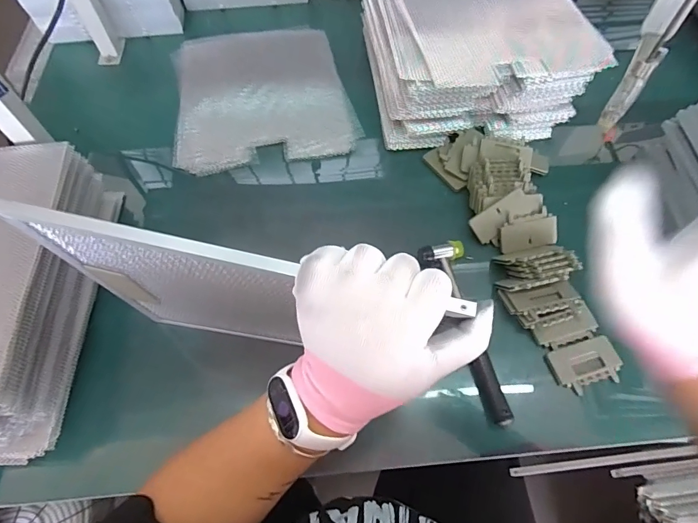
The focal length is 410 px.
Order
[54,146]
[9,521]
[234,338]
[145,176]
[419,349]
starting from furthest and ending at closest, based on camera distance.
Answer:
[145,176], [9,521], [234,338], [54,146], [419,349]

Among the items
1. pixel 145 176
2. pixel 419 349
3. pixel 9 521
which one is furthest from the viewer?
pixel 145 176

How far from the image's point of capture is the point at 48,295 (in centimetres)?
46.8

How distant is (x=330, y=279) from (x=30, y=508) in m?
0.978

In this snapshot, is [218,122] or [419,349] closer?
[419,349]

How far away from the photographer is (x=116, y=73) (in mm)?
876

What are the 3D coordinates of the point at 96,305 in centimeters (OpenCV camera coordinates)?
(-33.5, 5.9, 54.4)

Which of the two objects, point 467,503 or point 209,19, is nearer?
point 467,503

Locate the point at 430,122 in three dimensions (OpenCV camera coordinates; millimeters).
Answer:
(130, -221, 650)

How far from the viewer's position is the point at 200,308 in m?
0.565

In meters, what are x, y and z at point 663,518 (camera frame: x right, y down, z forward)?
(0.430, 0.352, 0.561)

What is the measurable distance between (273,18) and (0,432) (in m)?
0.845

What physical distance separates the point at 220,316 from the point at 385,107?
42.3 cm

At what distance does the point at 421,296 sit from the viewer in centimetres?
23.8

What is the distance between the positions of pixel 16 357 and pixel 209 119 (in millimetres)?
437

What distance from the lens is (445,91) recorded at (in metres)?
0.589

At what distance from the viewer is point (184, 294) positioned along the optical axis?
0.536 metres

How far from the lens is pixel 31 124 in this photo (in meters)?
0.525

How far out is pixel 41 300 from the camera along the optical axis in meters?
0.459

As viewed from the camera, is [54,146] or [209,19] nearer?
[54,146]

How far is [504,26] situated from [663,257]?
59.1 centimetres

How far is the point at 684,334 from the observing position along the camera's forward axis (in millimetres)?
239

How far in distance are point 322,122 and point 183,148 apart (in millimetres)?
228
